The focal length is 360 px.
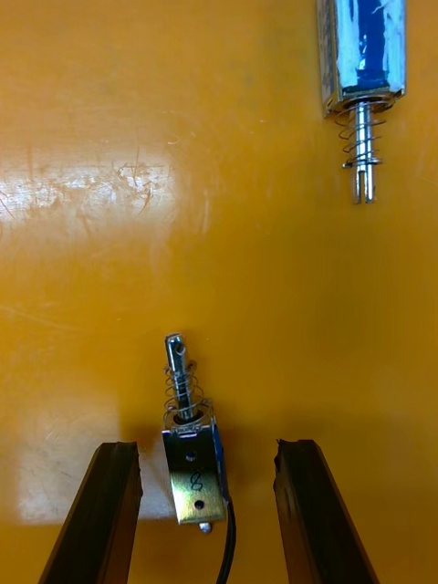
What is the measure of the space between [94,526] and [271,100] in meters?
0.107

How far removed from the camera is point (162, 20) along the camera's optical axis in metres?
0.088

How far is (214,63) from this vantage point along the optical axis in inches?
3.55

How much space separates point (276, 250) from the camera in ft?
0.323

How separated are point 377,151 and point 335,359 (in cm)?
5.9

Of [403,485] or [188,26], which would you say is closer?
[188,26]

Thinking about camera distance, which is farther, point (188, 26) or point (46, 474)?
point (46, 474)

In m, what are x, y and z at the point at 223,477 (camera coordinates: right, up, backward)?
(0.004, -0.054, -0.098)

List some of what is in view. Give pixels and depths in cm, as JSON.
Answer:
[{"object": "yellow bin", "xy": [100, 293], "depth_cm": 10.1}]

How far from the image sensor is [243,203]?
0.316 feet

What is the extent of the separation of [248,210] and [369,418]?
0.072 m

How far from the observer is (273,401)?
107 mm

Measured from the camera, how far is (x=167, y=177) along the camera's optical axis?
0.312ft

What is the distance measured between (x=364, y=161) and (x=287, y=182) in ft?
0.063

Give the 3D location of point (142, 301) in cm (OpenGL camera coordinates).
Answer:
(-1.9, -0.5, -10.1)

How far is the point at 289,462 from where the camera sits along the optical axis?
8.9 centimetres

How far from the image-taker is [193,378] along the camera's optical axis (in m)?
0.104
